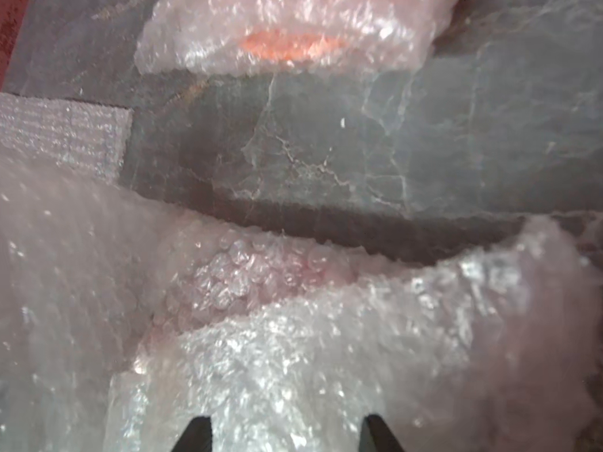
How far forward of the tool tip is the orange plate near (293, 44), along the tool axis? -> Looks like 10.1 centimeters.
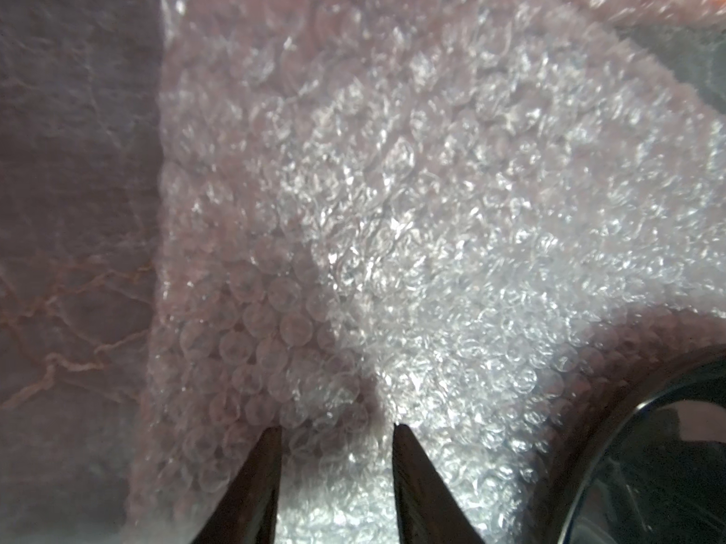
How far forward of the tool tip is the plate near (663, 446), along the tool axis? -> Looks like 1.8 centimeters.
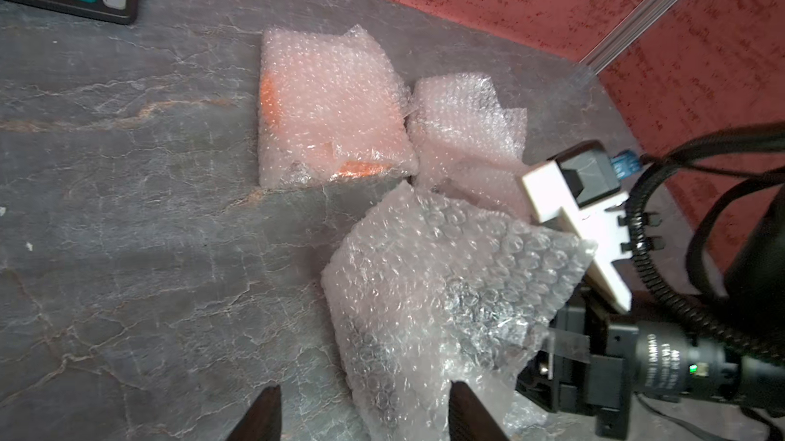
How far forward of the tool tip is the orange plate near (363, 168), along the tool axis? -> Looks like 22.4 centimeters.
